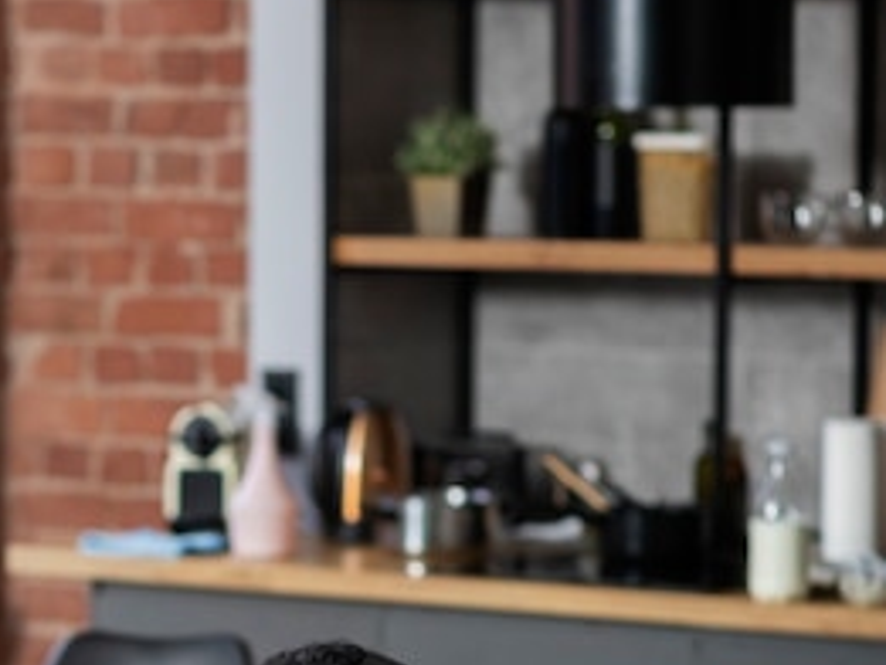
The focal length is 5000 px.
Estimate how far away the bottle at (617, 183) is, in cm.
835.8
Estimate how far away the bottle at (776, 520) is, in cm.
744.4
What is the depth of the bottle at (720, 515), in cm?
775.7
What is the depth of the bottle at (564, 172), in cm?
840.7
